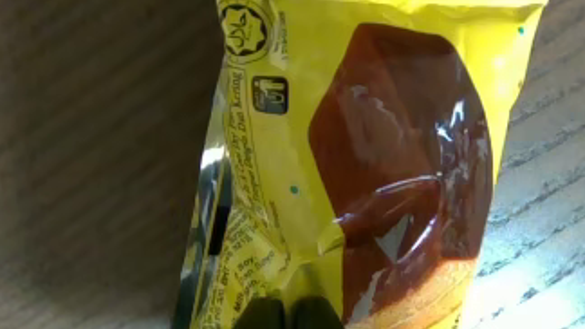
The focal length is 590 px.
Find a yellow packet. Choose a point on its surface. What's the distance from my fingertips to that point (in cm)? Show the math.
Where the fingertips would meet: pixel (280, 328), depth ≈ 9.5 cm
Yellow packet: pixel (380, 17), depth ≈ 8.8 cm
Forward = object depth - fingertip depth = 8.8 - 9.5 = -0.7 cm
Right of the fingertips ≈ 1.5 cm
Down from the fingertips ≈ -4.9 cm
Distance = √(forward² + right² + down²) = √((-0.7)² + 1.5² + (-4.9)²) = 5.2 cm
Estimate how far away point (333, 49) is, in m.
0.086
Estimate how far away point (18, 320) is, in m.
0.117
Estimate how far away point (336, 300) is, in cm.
9.0
